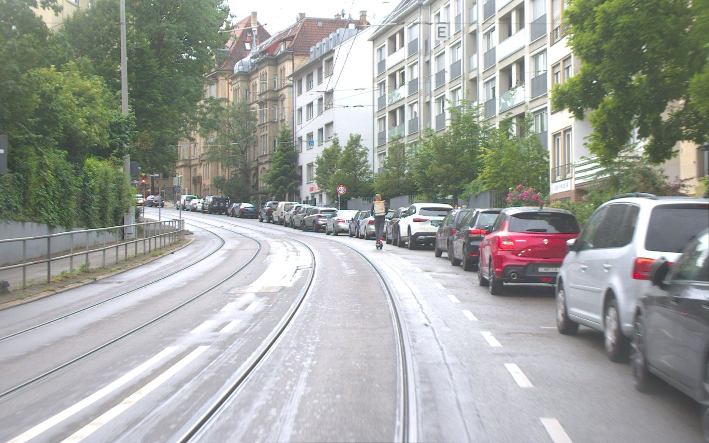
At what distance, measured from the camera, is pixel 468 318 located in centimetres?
1695

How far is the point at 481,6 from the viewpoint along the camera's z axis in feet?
251

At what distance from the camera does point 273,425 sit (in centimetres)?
867

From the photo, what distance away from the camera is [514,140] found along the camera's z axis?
5771 centimetres

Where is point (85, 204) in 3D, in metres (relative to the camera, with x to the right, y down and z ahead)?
(-8.12, -0.38, 38.43)

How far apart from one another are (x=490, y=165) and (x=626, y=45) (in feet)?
145

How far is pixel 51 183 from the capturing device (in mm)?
34048

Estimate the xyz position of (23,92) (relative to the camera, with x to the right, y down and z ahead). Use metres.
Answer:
(-7.63, -2.87, 29.38)

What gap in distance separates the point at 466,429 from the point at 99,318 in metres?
9.88

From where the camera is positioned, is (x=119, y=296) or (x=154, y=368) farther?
(x=119, y=296)

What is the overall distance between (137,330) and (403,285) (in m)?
8.32

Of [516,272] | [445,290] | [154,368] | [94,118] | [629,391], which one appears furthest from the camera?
[94,118]

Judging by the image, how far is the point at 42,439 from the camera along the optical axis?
26.9 ft

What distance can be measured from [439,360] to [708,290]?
154 inches

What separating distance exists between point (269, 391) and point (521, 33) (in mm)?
61110

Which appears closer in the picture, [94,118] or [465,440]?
[465,440]

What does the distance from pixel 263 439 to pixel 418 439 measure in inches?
39.7

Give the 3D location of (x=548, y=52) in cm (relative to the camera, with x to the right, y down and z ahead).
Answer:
(959, -797, 6186)

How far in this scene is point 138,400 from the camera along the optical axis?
991cm

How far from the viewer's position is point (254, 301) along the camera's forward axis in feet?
65.3

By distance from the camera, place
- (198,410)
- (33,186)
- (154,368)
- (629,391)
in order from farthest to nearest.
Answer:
(33,186) > (154,368) > (629,391) > (198,410)

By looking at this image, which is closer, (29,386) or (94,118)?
(29,386)

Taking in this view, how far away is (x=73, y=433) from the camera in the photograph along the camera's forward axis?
851 centimetres
